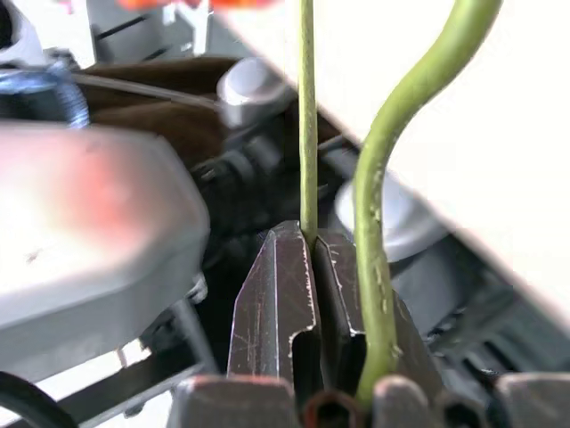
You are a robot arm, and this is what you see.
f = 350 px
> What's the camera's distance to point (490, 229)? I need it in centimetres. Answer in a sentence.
The distance between the camera and point (490, 229) comes out to 12.0 cm.
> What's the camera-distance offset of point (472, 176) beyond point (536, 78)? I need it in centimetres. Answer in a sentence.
The depth of point (472, 176) exceeds that of point (536, 78) by 2.1 cm.
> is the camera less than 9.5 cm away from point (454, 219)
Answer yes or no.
no
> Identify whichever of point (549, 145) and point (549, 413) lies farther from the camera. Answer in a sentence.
In this photo, of point (549, 145) and point (549, 413), the more distant one is point (549, 145).
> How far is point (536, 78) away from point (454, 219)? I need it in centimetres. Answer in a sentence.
Measured in 3D, the distance from point (536, 78) to point (454, 219) is 5.1 cm.
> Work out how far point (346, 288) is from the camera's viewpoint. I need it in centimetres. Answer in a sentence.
The camera sees point (346, 288) at a depth of 6.4 cm.
